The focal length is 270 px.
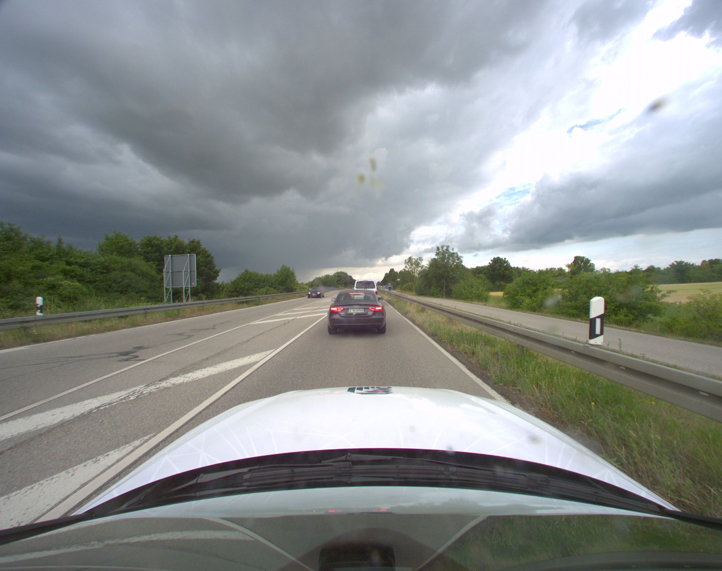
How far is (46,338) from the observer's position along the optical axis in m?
7.97

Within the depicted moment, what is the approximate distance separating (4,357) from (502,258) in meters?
76.3

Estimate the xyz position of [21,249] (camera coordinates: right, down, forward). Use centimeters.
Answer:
(-2417, -237, 1898)

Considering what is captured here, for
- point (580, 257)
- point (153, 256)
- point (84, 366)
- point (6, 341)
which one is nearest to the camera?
point (84, 366)

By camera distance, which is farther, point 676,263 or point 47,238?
point 676,263

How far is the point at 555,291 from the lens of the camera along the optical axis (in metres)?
15.0

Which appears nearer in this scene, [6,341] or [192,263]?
[6,341]

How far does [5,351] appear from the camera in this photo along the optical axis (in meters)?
6.71

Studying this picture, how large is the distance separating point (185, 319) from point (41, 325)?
16.3 ft

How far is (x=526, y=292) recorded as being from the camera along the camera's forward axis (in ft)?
53.2

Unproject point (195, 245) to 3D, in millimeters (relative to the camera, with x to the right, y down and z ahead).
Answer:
(-19964, -4413, 31631)

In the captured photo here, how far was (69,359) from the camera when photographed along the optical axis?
231 inches

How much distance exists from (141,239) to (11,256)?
14.8m

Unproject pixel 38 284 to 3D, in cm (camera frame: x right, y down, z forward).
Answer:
(-1945, 4, 1604)

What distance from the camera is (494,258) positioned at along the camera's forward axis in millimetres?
70799

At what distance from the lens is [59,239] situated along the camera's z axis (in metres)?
20.4

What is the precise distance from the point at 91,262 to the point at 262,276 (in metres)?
22.9

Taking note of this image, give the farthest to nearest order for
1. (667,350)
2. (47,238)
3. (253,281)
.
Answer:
(253,281) > (47,238) > (667,350)

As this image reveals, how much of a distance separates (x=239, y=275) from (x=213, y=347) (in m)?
46.7

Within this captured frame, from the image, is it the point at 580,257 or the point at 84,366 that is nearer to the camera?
the point at 84,366

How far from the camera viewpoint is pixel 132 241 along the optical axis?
2808 centimetres

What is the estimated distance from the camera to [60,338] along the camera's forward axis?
8.26m

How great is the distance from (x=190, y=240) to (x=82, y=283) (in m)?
14.1
